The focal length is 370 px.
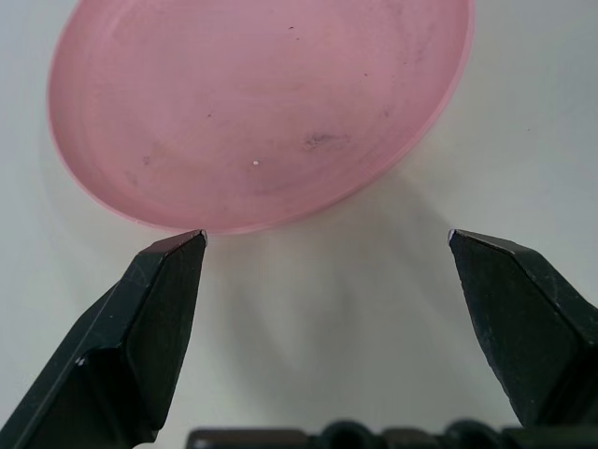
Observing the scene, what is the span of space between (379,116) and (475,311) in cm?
10.0

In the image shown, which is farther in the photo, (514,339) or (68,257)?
(68,257)

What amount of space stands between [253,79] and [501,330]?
0.521 feet

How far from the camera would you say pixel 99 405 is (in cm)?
6.1

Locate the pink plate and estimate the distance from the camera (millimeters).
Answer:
(262, 104), 181 millimeters

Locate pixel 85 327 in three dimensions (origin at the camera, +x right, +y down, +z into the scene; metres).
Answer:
(-0.036, 0.017, 0.062)

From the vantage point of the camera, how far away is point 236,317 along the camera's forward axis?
0.503 feet

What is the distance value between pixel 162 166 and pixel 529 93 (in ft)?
0.551

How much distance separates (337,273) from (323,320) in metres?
0.019

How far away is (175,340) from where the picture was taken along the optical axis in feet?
0.256

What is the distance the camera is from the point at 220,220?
0.522ft

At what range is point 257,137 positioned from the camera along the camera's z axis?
17.5cm

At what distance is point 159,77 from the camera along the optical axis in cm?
19.8

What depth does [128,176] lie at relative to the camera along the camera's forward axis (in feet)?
0.585

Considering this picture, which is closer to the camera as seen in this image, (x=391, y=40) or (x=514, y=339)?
(x=514, y=339)

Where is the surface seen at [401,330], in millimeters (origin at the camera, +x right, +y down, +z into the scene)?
(38, 39, 137)

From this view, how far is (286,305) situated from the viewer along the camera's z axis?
151mm

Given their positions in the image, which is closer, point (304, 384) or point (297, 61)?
point (304, 384)
